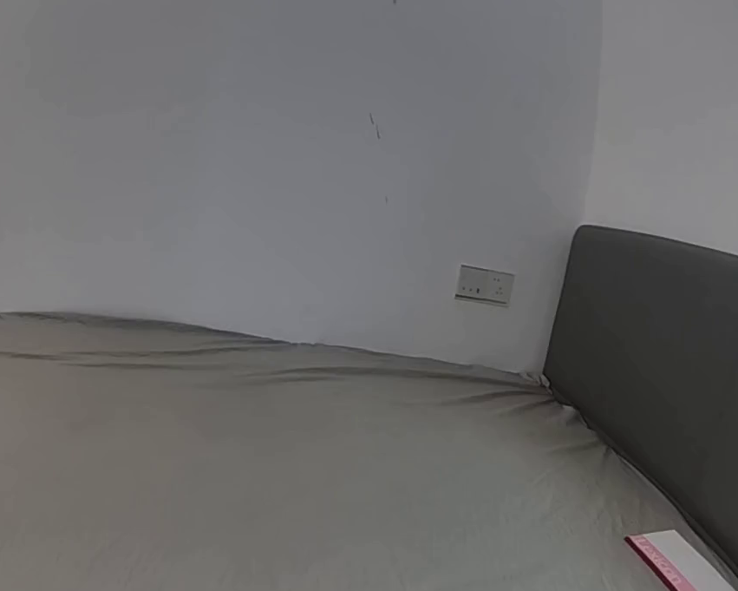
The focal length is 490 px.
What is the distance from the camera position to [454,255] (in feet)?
4.815

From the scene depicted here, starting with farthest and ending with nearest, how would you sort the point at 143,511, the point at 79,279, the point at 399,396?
the point at 79,279 > the point at 399,396 > the point at 143,511

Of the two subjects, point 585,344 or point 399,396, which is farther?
point 585,344

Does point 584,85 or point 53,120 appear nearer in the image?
point 53,120

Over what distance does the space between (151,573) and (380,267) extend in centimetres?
109.8

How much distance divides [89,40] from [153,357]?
0.968m

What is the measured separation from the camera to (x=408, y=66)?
135.0 centimetres

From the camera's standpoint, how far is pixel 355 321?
57.48 inches

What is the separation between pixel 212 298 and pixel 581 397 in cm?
108.2

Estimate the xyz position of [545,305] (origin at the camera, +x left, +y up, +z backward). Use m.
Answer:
(-0.566, -0.011, -1.538)

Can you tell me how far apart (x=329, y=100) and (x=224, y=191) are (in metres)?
0.391

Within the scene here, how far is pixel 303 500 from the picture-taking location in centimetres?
66.9

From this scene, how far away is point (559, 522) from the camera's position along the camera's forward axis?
739 mm

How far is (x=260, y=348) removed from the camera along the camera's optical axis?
1.313m

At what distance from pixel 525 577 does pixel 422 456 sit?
33.2 cm

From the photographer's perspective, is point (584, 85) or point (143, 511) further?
point (584, 85)

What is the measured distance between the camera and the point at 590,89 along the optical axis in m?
1.436

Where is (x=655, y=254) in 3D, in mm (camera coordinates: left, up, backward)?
(-687, 128, -1083)

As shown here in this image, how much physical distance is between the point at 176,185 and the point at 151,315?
0.394 meters

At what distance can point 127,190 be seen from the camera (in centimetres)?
128.8

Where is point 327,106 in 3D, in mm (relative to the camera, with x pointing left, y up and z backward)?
(96, 533, -1338)

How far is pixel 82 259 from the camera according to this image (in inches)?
51.12

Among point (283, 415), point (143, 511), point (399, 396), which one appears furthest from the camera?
point (399, 396)
